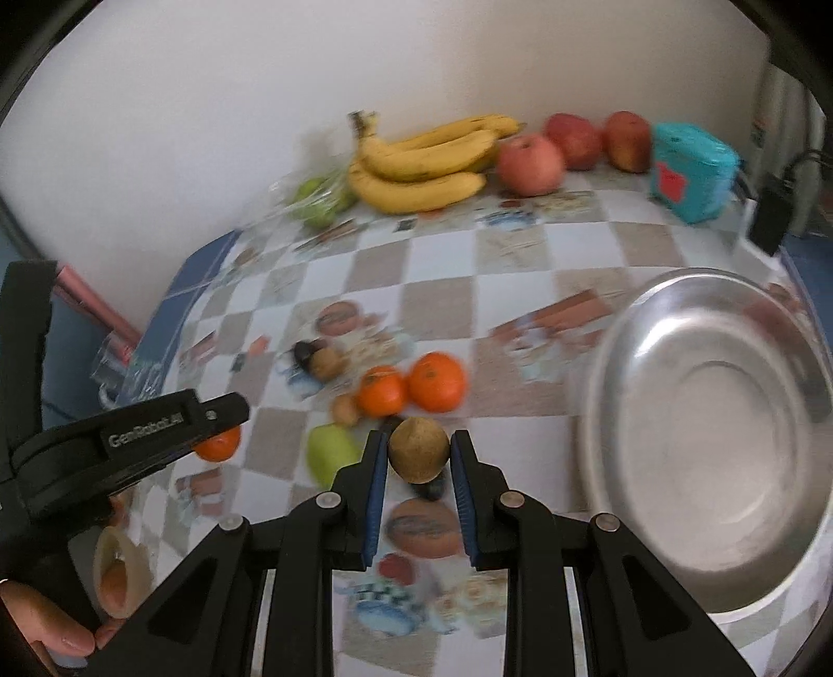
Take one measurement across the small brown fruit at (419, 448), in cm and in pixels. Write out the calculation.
Real size ≈ 2.7 cm
Edges: (419, 416), (419, 484)
Size in the image = 484 − 416 = 68 px
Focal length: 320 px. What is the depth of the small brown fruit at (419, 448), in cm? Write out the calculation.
Depth = focal length × real size / size in the image = 320 × 2.7 / 68 = 12.7 cm
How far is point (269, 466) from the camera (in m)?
0.24
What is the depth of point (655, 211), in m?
0.23
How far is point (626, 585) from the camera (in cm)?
4.4
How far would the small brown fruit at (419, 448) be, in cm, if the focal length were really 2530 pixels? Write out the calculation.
Depth = focal length × real size / size in the image = 2530 × 2.7 / 68 = 100.5 cm
